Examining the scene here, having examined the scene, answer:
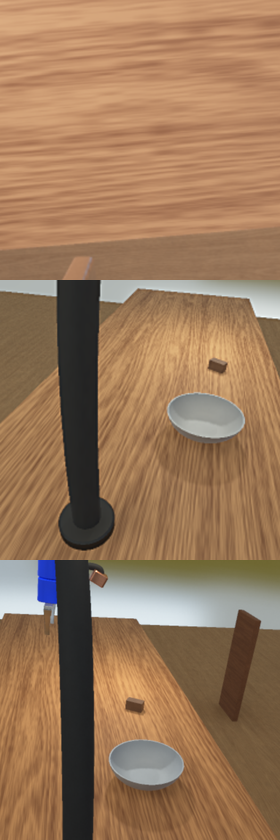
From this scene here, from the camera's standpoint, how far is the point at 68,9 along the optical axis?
423mm

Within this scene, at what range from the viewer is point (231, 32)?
0.415 metres

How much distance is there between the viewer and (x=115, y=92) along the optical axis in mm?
456

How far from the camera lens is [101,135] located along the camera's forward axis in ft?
1.575

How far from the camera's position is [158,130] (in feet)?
1.543

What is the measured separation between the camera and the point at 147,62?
438 mm

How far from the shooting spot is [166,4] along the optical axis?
0.411 meters
